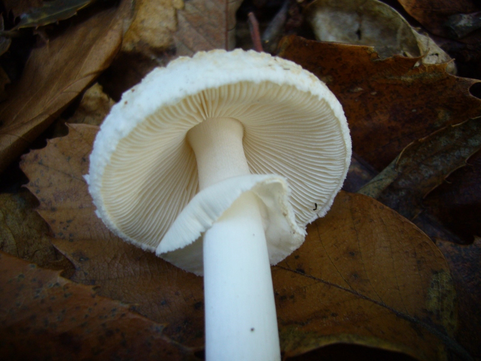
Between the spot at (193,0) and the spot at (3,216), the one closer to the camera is the spot at (3,216).
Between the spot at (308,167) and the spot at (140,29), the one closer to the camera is the spot at (308,167).
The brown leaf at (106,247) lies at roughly 0.136 metres from the camera.
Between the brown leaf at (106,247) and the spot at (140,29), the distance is 0.082 metres.
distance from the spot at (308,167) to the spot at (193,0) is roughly 0.085 metres
